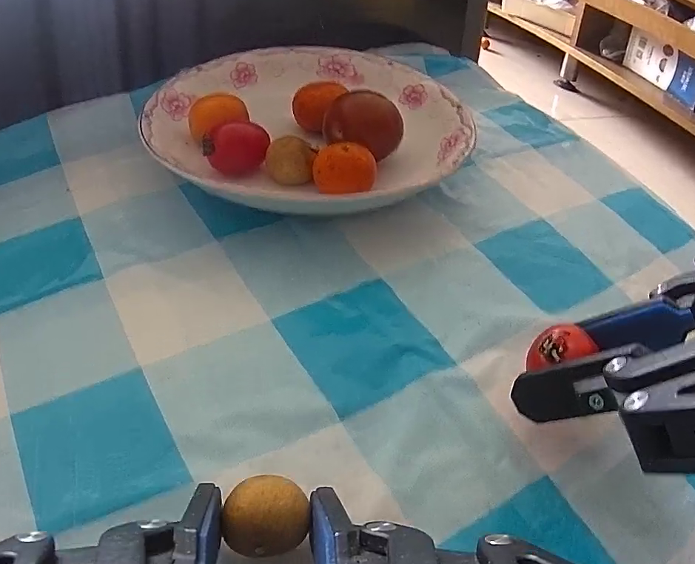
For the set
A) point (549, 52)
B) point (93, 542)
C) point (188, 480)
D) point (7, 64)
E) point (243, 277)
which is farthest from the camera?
point (549, 52)

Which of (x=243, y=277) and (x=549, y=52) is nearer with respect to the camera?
(x=243, y=277)

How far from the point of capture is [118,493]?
16.2cm

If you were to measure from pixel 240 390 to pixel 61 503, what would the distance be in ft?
0.255

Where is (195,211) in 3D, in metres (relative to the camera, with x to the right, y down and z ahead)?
(-0.077, -0.038, 0.277)

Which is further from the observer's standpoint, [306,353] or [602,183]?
[602,183]

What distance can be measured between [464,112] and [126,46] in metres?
0.226

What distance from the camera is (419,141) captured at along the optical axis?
1.045 ft

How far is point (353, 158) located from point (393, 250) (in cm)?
4.9

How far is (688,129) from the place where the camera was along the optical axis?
1004mm

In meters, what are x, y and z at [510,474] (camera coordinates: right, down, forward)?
(0.060, 0.066, 0.184)

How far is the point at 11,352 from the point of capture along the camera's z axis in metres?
0.198

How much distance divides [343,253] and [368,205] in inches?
1.04

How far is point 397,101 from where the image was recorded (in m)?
0.346

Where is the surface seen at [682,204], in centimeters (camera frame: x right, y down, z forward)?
(68.8, -18.3, 97.3)

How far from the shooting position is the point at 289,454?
0.182m

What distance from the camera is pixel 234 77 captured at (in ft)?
1.134

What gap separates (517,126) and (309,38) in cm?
17.2

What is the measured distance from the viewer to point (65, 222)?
26.3 cm

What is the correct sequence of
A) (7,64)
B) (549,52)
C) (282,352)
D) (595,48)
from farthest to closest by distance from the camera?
(549,52)
(595,48)
(7,64)
(282,352)

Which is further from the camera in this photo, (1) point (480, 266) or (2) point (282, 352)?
(1) point (480, 266)

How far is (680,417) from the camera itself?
0.356ft

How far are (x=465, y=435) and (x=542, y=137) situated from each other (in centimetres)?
25.8
